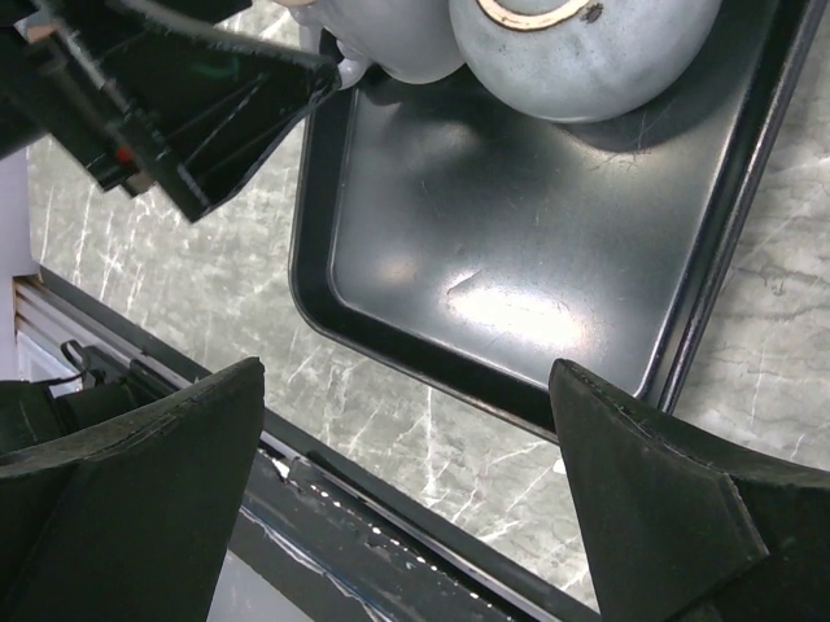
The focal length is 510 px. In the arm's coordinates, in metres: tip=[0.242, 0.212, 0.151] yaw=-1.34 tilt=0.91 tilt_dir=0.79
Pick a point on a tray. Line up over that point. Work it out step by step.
Tray: at (483, 242)
Going straight down, the gripper lands at: (570, 312)
Offset right in the image: about -0.050 m
Offset up in the image: about 0.035 m
Image right, in the arm's axes = (cos(yaw), sin(yaw)) = (cos(-1.34), sin(-1.34)) = (0.229, -0.973)
Image up, in the arm's axes = (-sin(yaw), cos(yaw)) = (0.973, 0.229)
Move = offset right * image right + offset up * image up = -0.050 * (0.229, -0.973) + 0.035 * (0.973, 0.229) = (0.023, 0.057) m
New position = tip + move = (0.242, 0.212) + (0.023, 0.057) = (0.265, 0.269) m
Length of the move = sqrt(0.023^2 + 0.057^2) = 0.061 m
Lined up before moving (within 0.02 m)? 0.061 >= 0.02, so no
